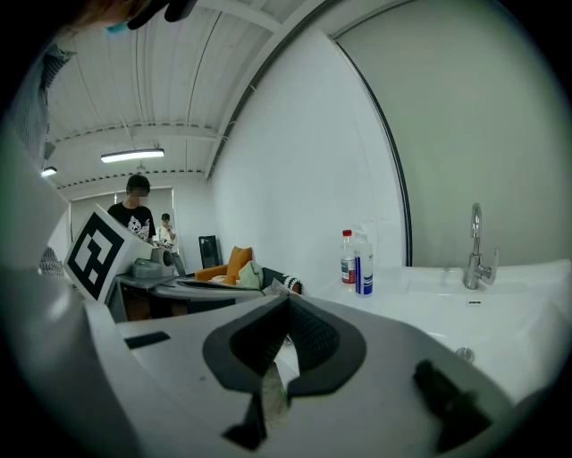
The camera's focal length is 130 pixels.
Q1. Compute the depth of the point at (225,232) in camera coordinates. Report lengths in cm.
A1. 252.7 centimetres

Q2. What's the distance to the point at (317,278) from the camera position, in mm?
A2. 820 millimetres

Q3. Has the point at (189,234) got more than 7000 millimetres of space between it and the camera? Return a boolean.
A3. False

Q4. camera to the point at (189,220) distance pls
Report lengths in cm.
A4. 315.0 centimetres

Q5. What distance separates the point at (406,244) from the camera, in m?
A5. 0.548 metres

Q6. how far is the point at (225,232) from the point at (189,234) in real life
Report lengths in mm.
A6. 1499 millimetres

